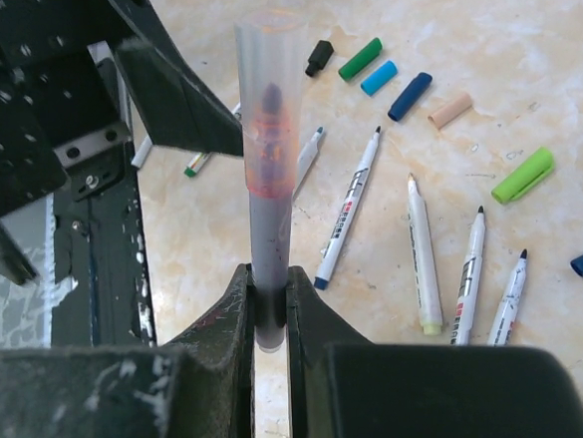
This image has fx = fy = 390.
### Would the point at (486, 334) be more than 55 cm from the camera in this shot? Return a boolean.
false

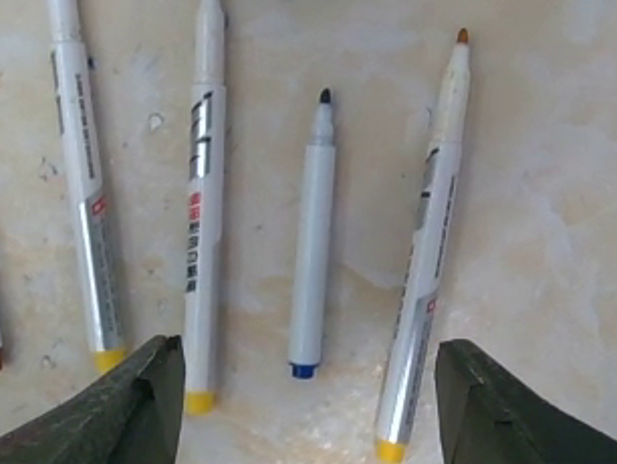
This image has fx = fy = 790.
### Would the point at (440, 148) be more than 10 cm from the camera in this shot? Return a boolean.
true

